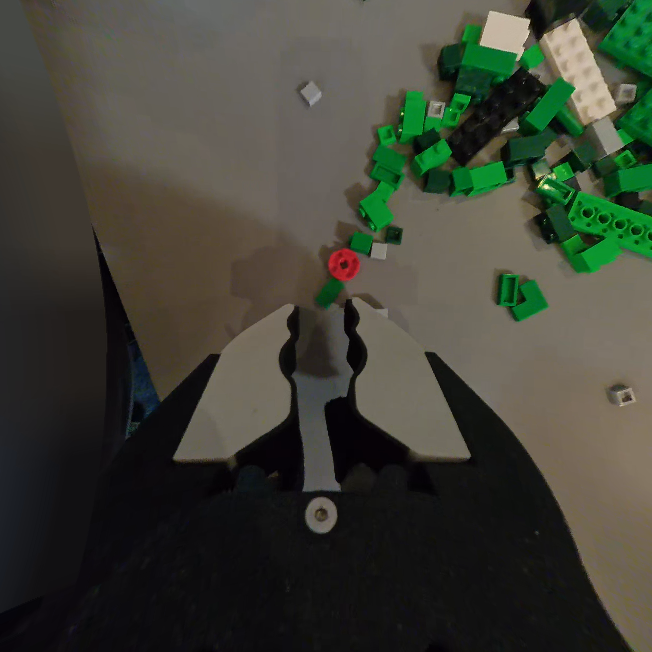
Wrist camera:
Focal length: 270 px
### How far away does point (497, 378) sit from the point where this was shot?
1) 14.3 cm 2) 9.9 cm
1) 14.3 cm

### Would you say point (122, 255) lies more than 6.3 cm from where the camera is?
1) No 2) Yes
2) Yes

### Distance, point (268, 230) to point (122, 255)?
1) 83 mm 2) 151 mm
1) 83 mm

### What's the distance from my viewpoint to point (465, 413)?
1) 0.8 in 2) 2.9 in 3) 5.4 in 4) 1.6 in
2) 2.9 in

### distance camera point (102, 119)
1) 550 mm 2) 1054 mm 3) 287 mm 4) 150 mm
4) 150 mm

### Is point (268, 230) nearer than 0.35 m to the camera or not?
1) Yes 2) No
1) Yes

